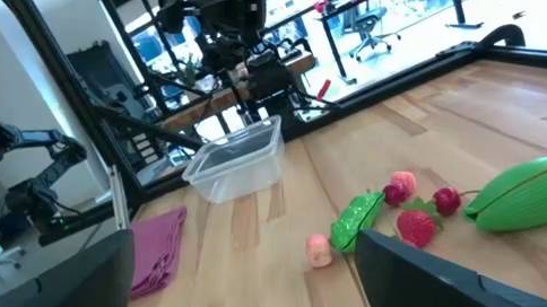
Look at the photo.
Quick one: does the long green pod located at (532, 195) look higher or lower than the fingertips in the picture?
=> higher
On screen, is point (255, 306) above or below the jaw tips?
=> below
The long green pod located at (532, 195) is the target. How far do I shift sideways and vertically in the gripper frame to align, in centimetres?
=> right 22.6 cm / down 5.1 cm
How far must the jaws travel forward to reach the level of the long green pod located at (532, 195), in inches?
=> 6.3 in
